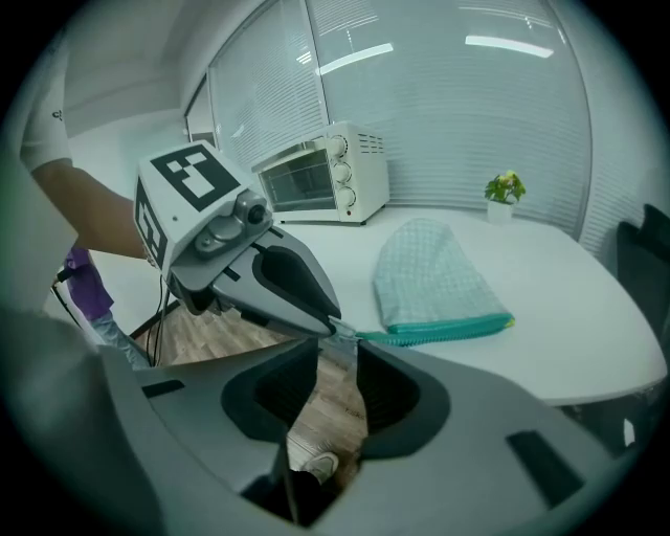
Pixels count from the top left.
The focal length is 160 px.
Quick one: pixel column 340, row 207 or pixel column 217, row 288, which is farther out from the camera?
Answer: It's pixel column 340, row 207.
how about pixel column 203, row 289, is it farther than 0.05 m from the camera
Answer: Yes
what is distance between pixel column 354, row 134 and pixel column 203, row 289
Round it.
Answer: About 0.41 m apart.
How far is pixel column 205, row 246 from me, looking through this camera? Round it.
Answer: It's roughly 0.09 m from the lens.
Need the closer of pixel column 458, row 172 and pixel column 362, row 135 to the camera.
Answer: pixel column 362, row 135
